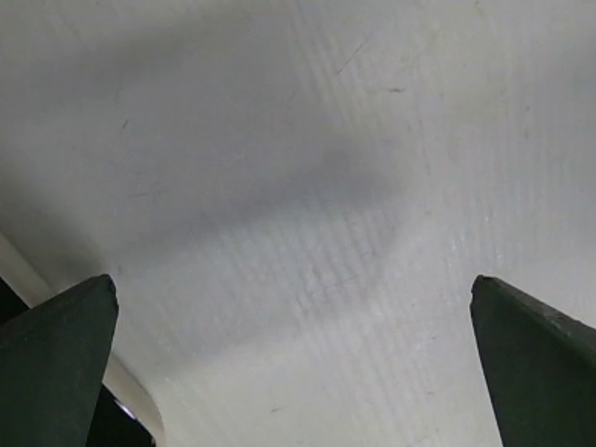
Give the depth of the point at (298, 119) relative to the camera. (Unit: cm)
15.1
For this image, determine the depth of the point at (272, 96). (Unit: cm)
14.6
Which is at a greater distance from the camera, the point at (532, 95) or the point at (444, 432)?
point at (444, 432)
